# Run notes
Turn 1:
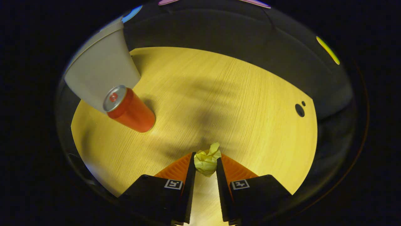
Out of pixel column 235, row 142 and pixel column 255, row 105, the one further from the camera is pixel column 255, row 105.
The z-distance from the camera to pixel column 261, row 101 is 0.226 metres.
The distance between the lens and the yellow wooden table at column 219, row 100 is 0.225 metres.
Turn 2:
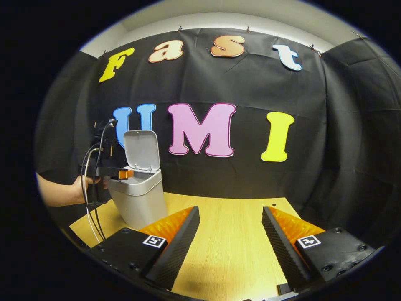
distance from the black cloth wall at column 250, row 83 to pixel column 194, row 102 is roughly 0.275 metres
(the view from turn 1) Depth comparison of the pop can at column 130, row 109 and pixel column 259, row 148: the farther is pixel column 259, row 148.
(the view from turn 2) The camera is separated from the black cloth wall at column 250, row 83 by 0.510 metres.
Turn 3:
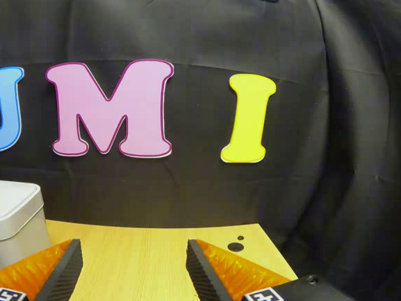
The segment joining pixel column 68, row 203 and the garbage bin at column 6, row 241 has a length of 0.342 metres.
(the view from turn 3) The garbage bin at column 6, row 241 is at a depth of 0.224 metres.
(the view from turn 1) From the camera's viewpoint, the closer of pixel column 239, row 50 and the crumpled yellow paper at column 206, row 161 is the crumpled yellow paper at column 206, row 161.
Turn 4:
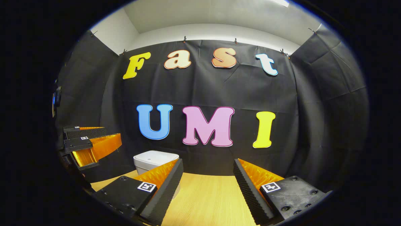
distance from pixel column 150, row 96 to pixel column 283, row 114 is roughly 0.957 metres
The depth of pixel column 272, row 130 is 0.586 metres.
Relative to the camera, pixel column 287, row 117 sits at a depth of 0.574 metres.
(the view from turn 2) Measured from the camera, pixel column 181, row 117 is 0.599 metres away.
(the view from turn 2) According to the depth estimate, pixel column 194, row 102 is 0.573 metres from the camera.
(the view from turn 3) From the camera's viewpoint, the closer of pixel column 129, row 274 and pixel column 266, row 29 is pixel column 129, row 274.
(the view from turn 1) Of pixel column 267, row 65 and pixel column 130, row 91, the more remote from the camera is pixel column 267, row 65.
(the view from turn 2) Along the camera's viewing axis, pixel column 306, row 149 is 0.543 metres out.
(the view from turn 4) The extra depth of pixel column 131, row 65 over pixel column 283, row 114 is 0.090 metres.
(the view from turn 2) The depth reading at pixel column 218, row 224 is 0.487 metres.
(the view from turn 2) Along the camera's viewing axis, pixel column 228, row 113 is 0.558 metres out.
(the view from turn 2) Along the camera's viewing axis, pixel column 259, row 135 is 0.567 metres out.
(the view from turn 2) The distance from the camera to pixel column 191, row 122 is 0.598 metres.
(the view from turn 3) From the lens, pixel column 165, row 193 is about 0.617 metres away.
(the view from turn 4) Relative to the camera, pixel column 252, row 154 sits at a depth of 0.604 metres.
